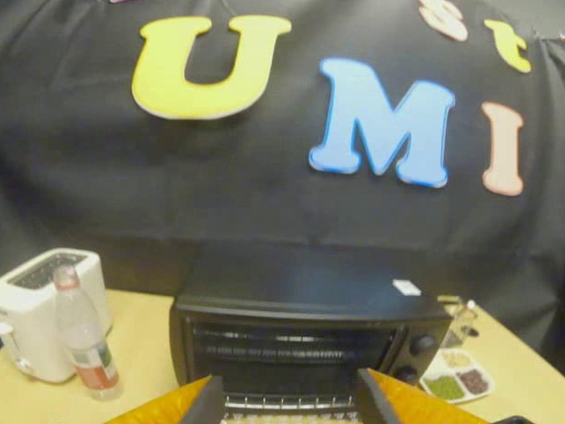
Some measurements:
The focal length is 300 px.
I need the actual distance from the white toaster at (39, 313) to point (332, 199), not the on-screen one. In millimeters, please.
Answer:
587 mm.
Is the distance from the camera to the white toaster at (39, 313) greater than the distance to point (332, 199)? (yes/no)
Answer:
No.
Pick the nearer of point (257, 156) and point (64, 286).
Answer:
Point (64, 286).
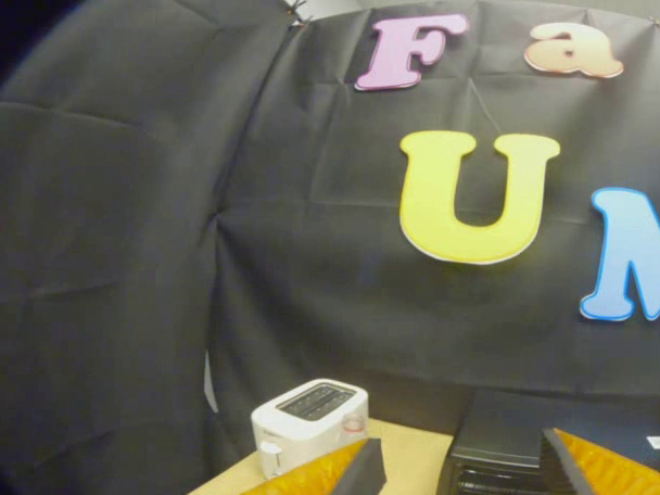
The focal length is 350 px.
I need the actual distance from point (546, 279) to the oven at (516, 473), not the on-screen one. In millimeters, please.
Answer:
441 mm.
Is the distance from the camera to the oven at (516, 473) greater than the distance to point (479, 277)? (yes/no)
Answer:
No.
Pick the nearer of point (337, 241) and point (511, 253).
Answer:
Point (511, 253).
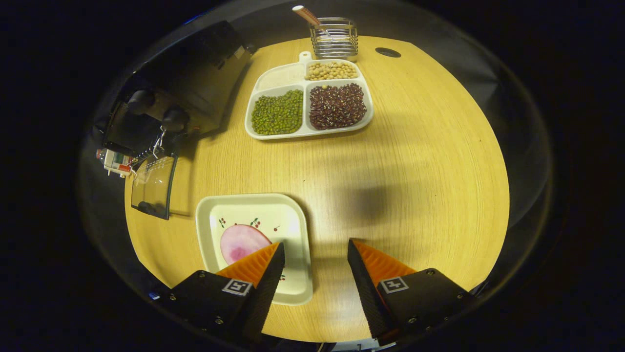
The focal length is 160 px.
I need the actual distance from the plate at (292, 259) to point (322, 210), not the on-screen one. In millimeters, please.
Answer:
80 mm.
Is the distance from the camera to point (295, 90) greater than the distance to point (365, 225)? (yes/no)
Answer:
Yes.
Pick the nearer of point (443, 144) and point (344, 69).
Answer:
Point (443, 144).
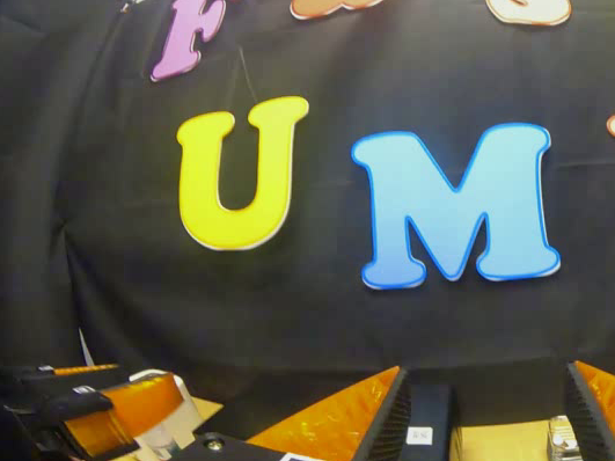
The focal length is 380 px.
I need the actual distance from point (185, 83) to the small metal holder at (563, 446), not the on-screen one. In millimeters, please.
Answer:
1108 mm.
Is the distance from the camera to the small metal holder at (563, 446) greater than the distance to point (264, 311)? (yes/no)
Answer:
No.
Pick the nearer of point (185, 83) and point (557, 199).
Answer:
Point (557, 199).
